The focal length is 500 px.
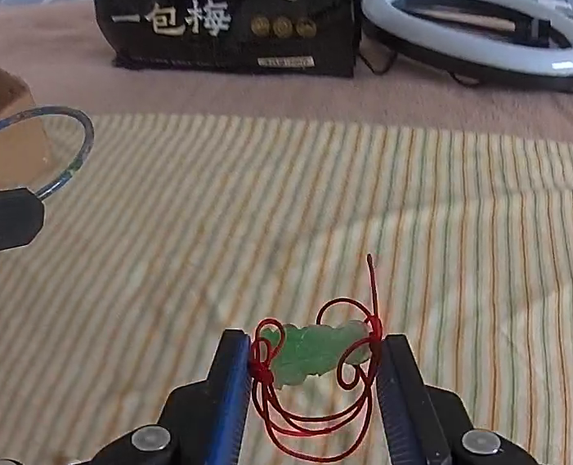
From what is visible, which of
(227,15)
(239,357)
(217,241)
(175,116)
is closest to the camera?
(239,357)

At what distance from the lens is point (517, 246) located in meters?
0.27

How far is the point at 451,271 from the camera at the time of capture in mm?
258

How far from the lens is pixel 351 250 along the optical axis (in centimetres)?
27.1

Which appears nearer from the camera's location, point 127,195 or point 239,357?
point 239,357

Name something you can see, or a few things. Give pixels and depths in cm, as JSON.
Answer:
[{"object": "small green jade pendant", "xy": [316, 353], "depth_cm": 12.0}]

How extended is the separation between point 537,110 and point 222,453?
0.39 meters

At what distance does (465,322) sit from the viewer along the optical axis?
0.773ft

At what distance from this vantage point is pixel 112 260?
0.901 ft

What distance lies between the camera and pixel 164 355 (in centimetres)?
23.2

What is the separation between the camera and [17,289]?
0.26 meters

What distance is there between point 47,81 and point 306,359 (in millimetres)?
435

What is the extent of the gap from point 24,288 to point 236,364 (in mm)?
206

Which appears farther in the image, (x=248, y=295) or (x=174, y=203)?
(x=174, y=203)

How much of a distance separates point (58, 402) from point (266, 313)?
113 mm

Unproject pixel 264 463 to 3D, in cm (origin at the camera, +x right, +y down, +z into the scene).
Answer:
(-1.0, 9.7, 19.5)

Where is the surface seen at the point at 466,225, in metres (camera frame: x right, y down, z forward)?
(0.104, -0.003, 0.280)

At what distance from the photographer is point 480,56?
37.4cm
